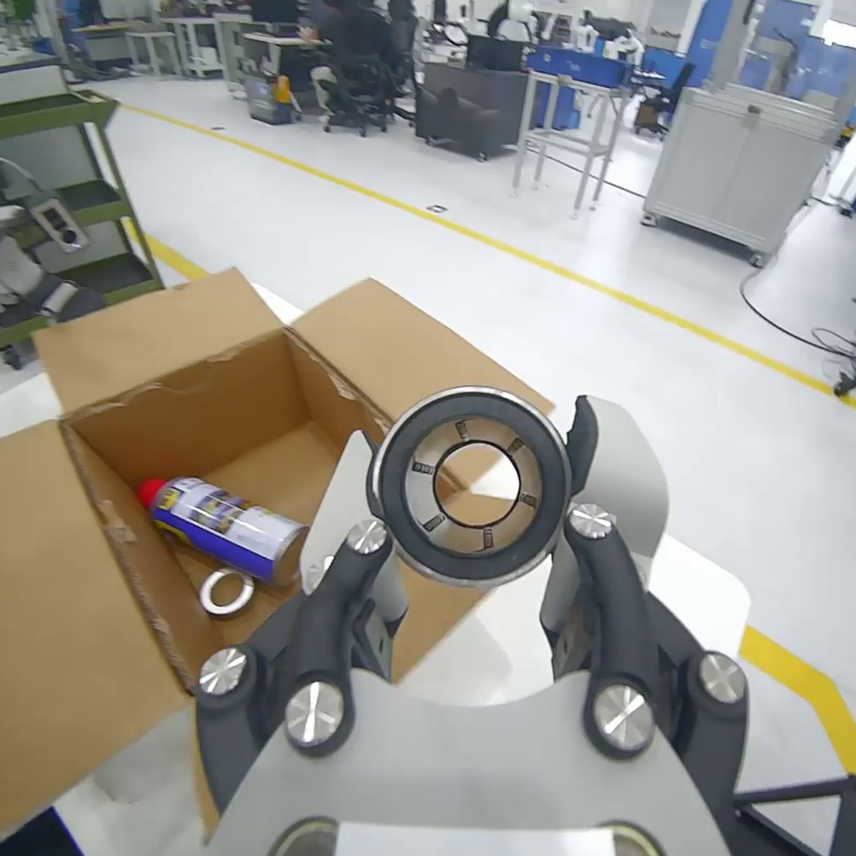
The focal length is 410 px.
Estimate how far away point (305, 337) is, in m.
0.455
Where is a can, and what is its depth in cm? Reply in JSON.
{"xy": [202, 515], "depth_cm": 40.9}
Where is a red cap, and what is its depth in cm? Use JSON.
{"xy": [152, 487], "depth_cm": 44.6}
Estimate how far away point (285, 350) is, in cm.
48.5
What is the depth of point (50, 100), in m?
1.139
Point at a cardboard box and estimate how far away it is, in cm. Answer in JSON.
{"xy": [84, 634], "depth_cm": 25.1}
